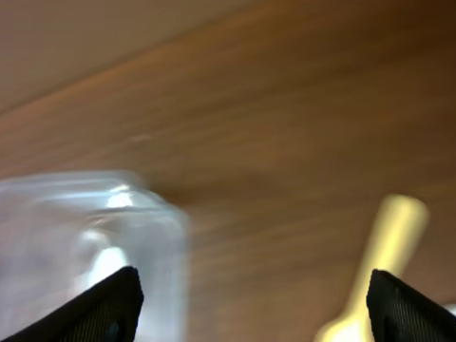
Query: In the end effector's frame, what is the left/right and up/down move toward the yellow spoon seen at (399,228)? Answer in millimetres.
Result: right by 116, then down by 74
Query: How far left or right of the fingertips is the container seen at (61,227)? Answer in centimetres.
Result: left by 19.0
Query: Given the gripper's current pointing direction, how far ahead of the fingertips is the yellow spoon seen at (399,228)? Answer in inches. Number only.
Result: 5.2
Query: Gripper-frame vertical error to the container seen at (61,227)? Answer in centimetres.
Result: down by 10.5
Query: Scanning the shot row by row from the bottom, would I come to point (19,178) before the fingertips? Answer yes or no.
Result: No
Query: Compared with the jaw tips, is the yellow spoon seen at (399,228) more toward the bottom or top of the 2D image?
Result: Top
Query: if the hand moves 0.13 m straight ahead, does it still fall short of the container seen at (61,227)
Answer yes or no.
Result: Yes
